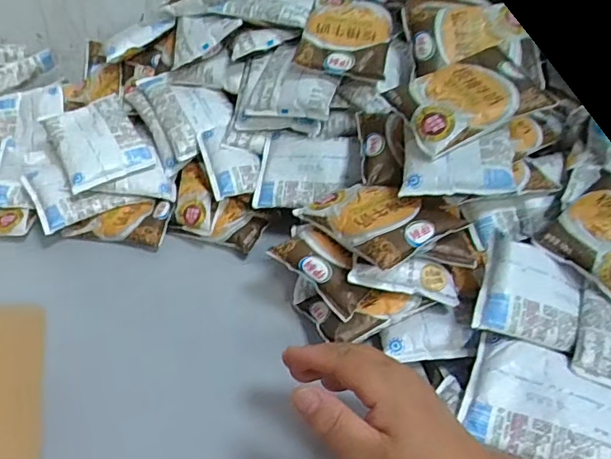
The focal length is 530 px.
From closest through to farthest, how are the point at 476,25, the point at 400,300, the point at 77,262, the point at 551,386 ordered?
the point at 551,386 → the point at 400,300 → the point at 476,25 → the point at 77,262

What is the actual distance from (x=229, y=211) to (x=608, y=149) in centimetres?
40.1

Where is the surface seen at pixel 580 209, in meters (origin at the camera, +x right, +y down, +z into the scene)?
(0.245, -0.018, 0.477)

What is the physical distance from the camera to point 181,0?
65.0cm

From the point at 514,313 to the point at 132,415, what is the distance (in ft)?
1.077

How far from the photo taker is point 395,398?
1.061 feet

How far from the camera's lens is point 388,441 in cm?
31.6

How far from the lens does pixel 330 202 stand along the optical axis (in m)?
0.489

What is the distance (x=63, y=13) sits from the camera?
761mm

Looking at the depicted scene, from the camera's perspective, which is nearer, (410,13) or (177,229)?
(410,13)

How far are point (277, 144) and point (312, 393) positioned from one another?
0.331 m

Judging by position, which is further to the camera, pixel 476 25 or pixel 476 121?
pixel 476 25

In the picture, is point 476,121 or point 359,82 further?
point 359,82

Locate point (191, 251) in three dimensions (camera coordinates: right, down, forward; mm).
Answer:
(-129, 25, 606)

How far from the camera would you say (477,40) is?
53.8 centimetres

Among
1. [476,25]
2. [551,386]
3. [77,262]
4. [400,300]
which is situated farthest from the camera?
[77,262]

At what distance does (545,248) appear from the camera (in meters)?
0.457

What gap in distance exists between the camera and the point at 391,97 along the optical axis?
20.14 inches

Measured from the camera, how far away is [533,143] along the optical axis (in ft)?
1.687

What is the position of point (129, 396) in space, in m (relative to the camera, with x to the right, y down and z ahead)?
(-0.156, 0.148, 0.473)

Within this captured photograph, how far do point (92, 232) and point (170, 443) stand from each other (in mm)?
287

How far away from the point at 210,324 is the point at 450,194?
0.884ft

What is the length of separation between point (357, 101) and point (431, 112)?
11.6cm
